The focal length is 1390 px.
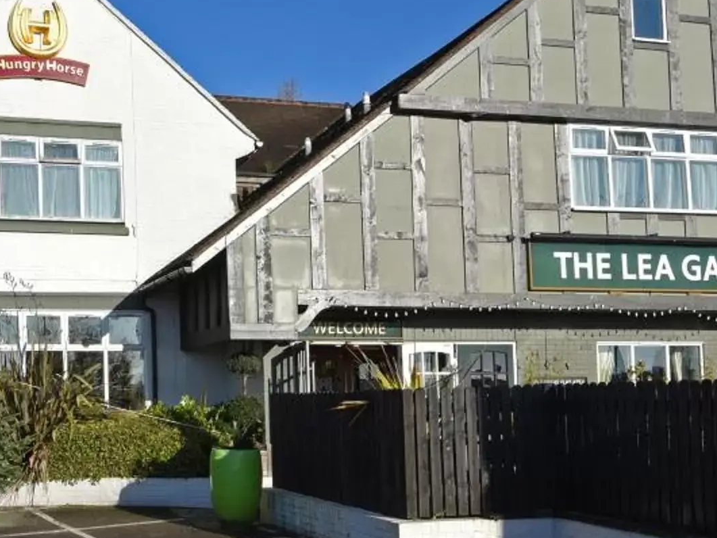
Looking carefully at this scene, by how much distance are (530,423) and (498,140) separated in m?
8.07

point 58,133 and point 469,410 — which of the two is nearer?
point 469,410

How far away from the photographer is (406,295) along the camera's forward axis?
19.8 metres

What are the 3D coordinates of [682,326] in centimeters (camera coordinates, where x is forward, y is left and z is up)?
(2178, -494, -87)

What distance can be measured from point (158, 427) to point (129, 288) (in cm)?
263

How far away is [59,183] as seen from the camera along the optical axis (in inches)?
847

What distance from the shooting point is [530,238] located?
20.6m

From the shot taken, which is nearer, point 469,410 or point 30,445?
point 469,410

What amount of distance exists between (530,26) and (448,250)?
145 inches

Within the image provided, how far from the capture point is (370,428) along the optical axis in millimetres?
13891

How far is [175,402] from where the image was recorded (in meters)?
21.6

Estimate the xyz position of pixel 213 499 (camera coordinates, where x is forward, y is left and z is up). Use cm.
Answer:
(1730, 183, -288)

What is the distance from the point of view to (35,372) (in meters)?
19.9

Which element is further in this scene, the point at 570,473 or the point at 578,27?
the point at 578,27

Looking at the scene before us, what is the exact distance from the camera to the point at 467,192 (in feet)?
66.8

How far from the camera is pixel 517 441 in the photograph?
13350 millimetres

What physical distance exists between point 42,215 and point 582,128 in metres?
8.36

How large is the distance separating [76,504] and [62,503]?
192 mm

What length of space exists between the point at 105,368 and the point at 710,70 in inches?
412

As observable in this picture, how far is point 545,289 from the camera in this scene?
2061 centimetres

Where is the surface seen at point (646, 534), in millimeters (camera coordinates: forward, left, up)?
(11762, -2373, -2206)
